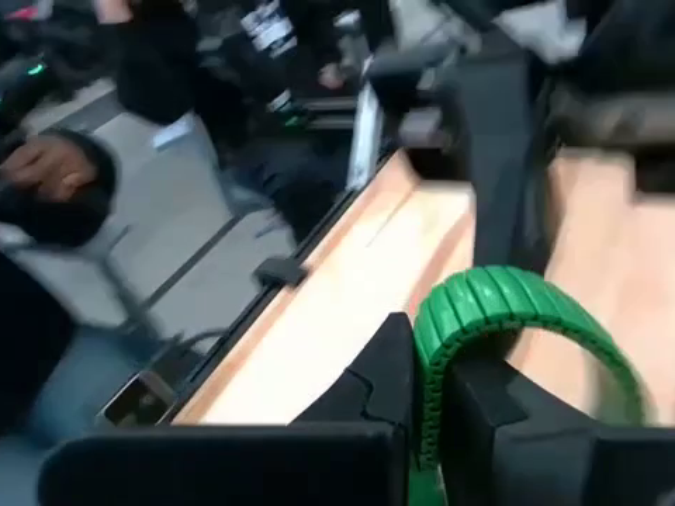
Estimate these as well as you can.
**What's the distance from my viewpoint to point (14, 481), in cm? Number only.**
65.5

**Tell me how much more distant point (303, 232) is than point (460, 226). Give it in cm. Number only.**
9.7

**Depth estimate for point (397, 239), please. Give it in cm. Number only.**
42.9

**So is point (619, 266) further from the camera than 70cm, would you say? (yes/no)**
No.

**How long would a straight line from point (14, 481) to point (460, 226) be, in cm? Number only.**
68.9

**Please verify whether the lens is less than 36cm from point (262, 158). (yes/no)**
No.

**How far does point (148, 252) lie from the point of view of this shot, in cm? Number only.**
195.1

